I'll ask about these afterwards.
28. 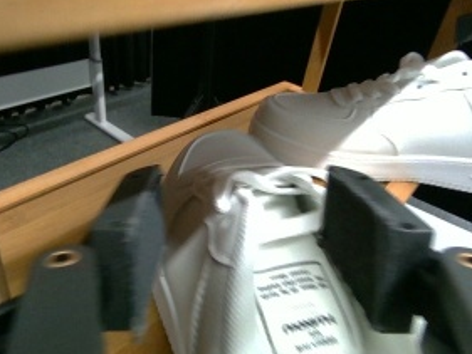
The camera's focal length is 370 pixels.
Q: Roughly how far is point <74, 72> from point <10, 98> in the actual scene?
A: 0.329 m
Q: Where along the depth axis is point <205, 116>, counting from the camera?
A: 0.416 m
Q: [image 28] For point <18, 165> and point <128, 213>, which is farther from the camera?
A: Point <18, 165>
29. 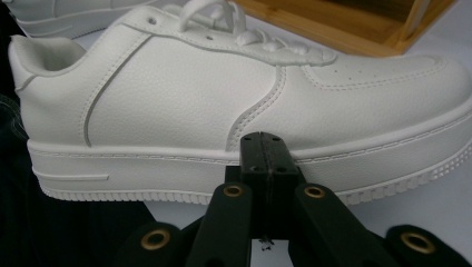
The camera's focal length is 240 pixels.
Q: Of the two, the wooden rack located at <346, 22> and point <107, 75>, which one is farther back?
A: The wooden rack located at <346, 22>
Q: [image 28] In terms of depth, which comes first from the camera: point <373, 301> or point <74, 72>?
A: Point <373, 301>
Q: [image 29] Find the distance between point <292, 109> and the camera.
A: 0.104 m
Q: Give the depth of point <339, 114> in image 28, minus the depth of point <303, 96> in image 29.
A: 0.223 m
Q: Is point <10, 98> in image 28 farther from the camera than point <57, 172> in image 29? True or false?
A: True
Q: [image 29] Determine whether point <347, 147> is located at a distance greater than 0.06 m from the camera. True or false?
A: True
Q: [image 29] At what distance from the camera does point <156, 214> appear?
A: 0.190 m
